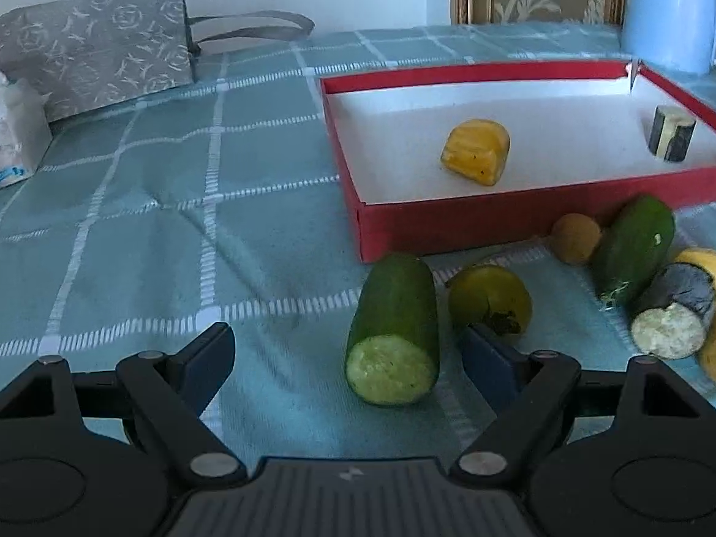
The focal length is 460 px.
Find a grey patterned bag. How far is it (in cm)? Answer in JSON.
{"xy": [100, 48], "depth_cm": 41.3}
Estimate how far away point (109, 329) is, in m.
0.20
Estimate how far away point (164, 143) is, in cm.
35.7
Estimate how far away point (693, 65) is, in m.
0.49
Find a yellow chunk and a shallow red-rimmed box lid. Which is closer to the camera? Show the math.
Yellow chunk: pixel (478, 145), depth: about 27.0 cm
Shallow red-rimmed box lid: pixel (576, 120), depth: about 34.7 cm
Compare the depths: 27.0 < 34.7
Closer to the camera: yellow chunk
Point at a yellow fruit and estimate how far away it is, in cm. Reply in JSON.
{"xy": [488, 294], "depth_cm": 16.8}
